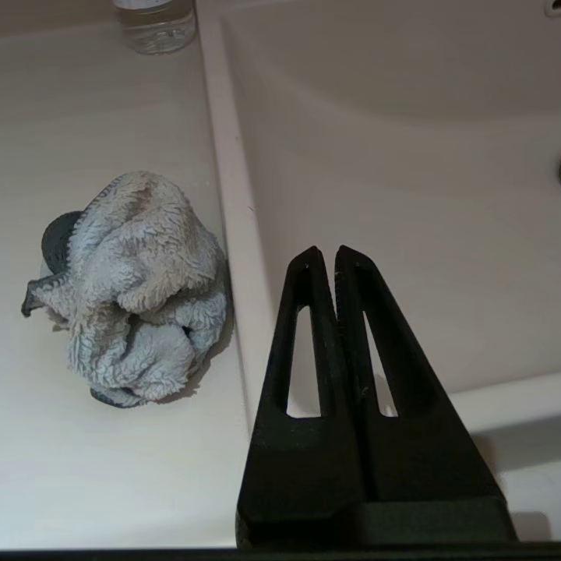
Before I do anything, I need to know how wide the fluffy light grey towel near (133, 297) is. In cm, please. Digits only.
8.1
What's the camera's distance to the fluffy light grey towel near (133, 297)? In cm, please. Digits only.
21.5
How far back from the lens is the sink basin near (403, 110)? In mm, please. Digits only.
422
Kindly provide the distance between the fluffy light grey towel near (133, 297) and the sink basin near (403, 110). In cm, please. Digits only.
30.4
